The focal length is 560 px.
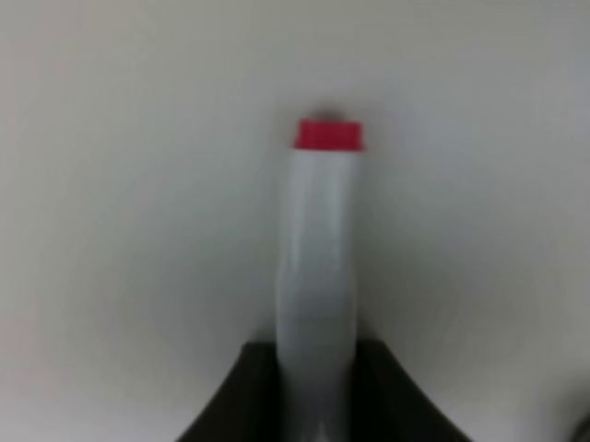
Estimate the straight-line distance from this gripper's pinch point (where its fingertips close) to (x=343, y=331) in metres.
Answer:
0.019

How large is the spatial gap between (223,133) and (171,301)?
0.033 m

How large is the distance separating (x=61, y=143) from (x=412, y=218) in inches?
2.56

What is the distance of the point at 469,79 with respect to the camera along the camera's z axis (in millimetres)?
100

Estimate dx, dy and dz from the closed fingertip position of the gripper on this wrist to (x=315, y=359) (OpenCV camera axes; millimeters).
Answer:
(0, -4, -16)

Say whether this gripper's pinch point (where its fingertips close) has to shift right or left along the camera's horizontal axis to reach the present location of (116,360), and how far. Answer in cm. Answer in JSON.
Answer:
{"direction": "left", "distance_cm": 3.9}

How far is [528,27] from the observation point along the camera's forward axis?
3.90 inches

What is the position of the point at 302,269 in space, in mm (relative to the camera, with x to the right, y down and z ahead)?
(1, 9, 106)

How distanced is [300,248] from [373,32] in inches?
1.60

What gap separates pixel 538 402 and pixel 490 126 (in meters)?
0.058

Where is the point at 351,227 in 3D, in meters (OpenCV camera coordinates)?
(0.010, 0.001, 0.106)

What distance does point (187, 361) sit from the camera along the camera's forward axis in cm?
11.0

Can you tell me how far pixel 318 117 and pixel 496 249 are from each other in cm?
4.2

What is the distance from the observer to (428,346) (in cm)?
11.2

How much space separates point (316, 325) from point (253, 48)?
0.052m

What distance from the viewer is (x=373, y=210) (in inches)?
4.15

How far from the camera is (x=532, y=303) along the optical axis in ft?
0.362

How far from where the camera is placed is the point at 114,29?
0.096 m

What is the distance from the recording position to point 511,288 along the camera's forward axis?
0.359 feet

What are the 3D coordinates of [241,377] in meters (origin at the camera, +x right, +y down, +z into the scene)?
(-0.011, 0.028, 0.102)

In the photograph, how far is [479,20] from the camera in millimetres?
98
